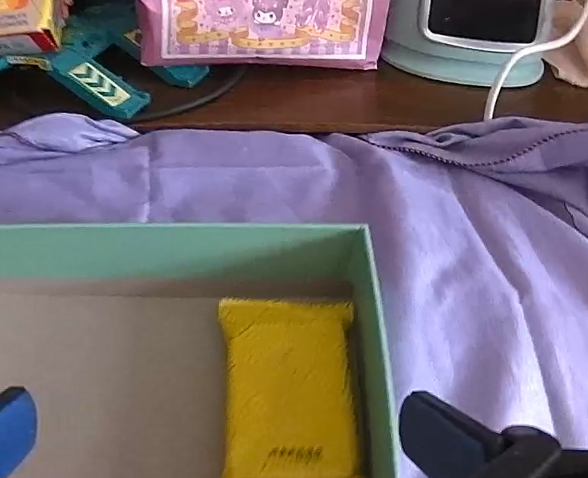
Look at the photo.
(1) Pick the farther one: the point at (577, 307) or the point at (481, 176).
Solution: The point at (481, 176)
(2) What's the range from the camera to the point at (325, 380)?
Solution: About 267 mm
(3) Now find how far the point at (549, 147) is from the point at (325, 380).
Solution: About 254 mm
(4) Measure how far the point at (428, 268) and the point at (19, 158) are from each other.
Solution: About 312 mm
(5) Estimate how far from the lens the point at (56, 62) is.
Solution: About 431 mm
